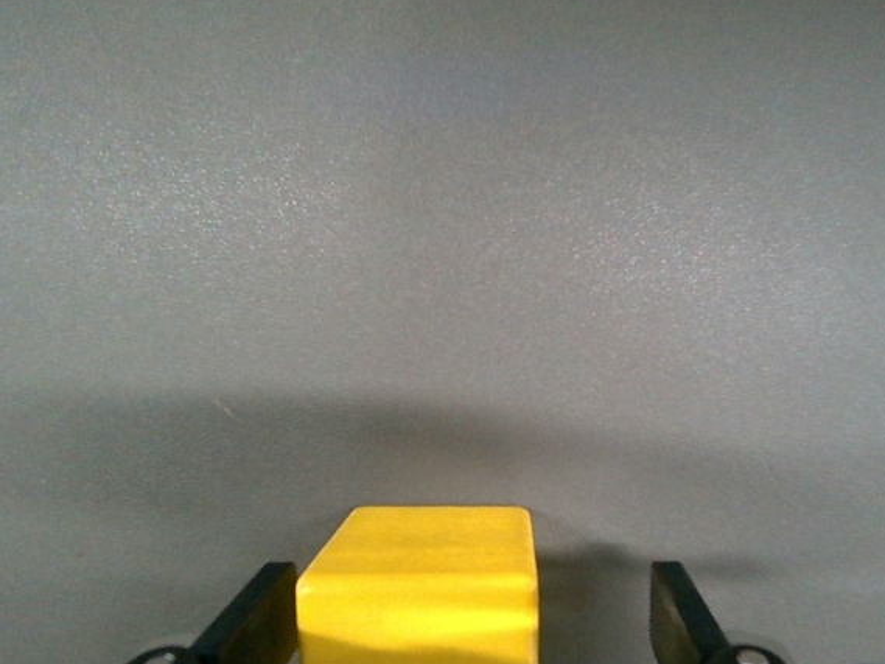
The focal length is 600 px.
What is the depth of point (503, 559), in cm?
13.1
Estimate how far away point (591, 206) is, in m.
0.167
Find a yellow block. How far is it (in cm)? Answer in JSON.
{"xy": [420, 597], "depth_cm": 11.9}
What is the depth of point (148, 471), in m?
0.169
